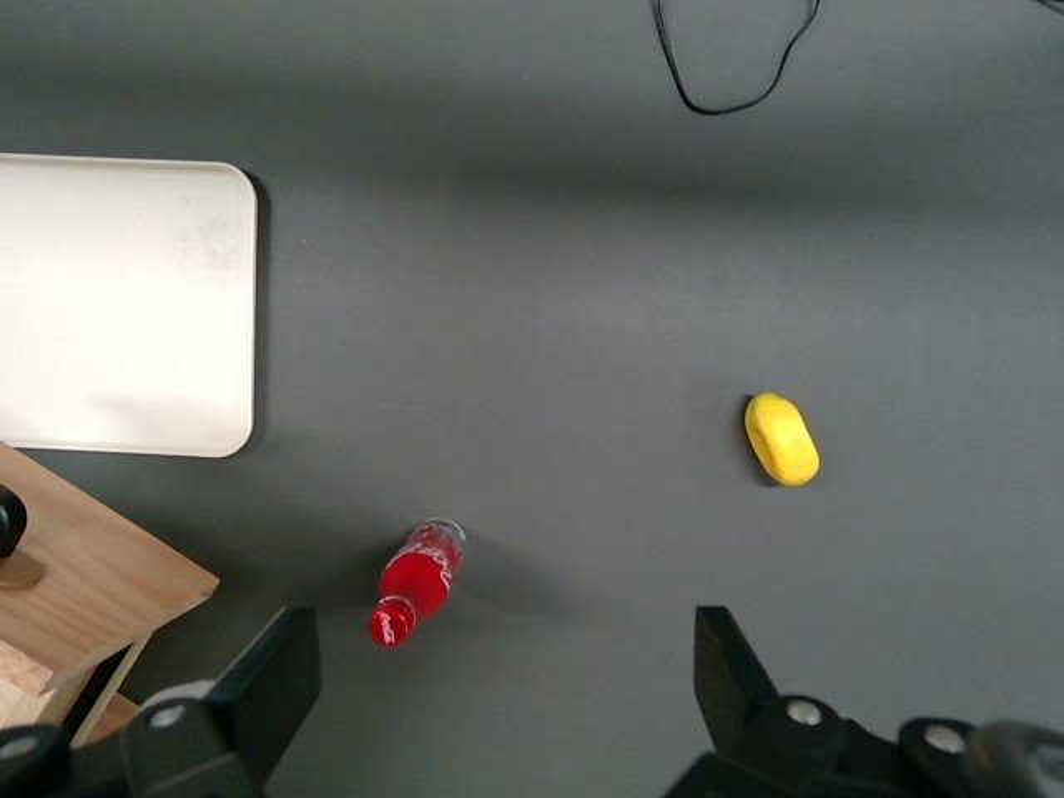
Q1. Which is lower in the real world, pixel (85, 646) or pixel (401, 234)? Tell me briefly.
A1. Pixel (401, 234) is lower.

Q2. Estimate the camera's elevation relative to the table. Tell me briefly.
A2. The camera is at 593 millimeters.

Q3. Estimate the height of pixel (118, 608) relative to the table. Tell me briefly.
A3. Its height is 243 millimeters.

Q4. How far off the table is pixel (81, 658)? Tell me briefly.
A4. It's 288 millimeters up.

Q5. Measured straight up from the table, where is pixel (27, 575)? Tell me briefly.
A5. Its height is 265 millimeters.

